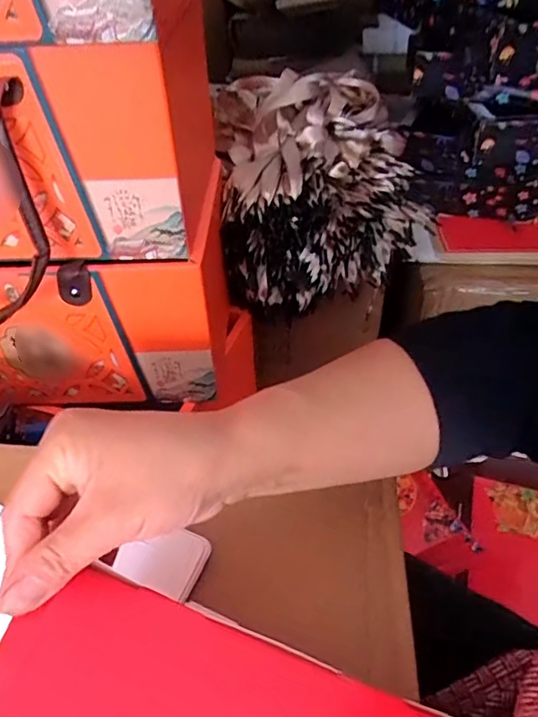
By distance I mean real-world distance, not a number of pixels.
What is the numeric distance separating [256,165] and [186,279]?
22.1cm

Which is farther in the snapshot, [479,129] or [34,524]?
[479,129]

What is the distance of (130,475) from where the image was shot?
0.234 m

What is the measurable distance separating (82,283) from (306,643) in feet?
1.191

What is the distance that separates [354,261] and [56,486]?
509 mm

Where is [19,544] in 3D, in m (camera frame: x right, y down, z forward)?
(-0.106, 0.079, 0.236)

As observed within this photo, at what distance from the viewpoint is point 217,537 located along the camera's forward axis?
1.123 ft

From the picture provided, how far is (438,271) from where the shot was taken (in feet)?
2.561

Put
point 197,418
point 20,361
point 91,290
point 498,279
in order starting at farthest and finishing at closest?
point 498,279, point 20,361, point 91,290, point 197,418

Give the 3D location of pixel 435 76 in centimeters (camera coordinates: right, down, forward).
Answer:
(22.5, -38.1, 75.1)

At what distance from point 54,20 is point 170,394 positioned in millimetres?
366

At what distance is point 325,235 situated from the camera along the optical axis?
64.9 centimetres

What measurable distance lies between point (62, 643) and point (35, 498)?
7.2 cm

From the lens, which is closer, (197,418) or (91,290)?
(197,418)

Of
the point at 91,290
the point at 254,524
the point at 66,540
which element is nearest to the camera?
the point at 66,540

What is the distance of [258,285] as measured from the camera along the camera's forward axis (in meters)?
0.707

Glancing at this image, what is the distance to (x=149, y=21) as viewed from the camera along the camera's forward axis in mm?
368

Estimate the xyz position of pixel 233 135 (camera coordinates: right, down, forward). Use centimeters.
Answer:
(-4.6, -29.3, 72.8)

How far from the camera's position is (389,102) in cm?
130.8

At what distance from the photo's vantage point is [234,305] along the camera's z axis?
2.552 ft

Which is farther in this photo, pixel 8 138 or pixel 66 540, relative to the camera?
pixel 8 138

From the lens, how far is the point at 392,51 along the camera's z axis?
1.151 meters

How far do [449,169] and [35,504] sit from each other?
0.786 meters
